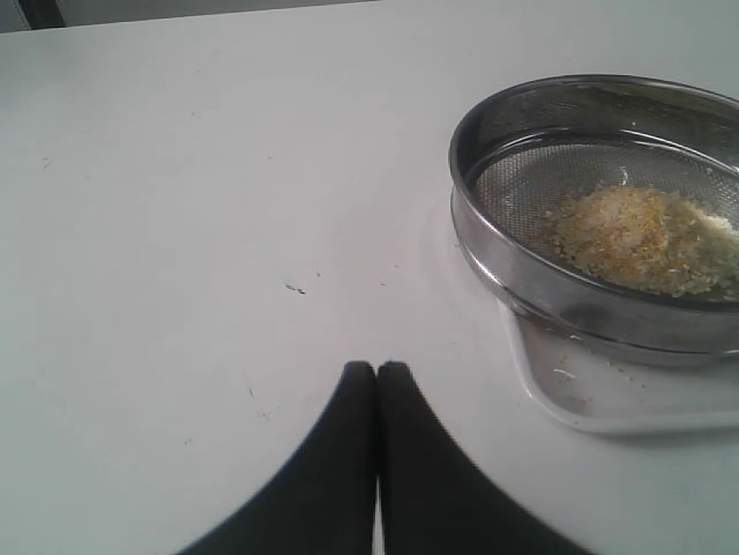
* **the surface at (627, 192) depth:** 32.3 centimetres.
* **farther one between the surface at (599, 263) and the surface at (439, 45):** The surface at (439, 45).
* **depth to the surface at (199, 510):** 23.3 centimetres.
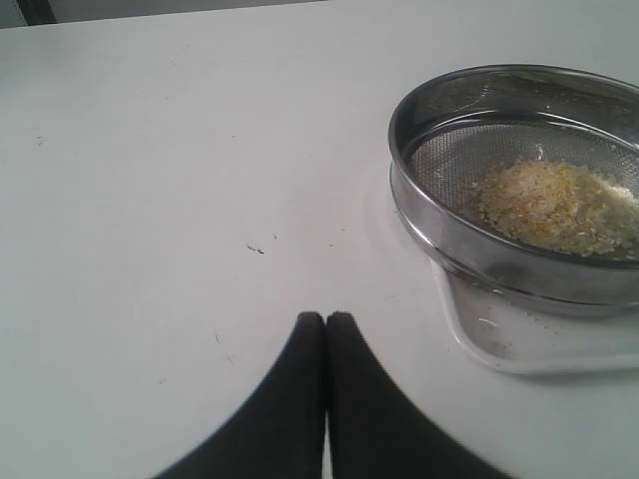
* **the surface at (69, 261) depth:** 32.6 centimetres.
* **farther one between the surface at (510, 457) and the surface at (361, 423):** The surface at (510, 457).
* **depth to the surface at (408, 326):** 27.3 centimetres.
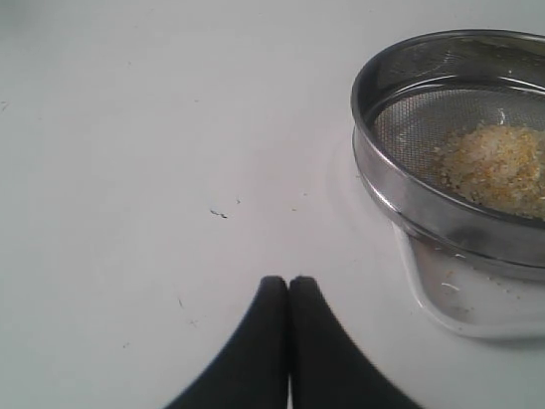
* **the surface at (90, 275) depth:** 29.7 centimetres.
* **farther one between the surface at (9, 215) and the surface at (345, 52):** The surface at (345, 52).
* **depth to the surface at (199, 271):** 29.3 centimetres.
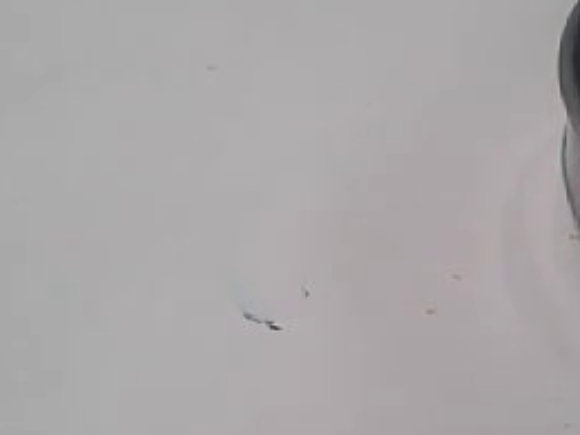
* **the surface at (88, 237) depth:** 36.6 centimetres.
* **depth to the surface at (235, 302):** 33.4 centimetres.
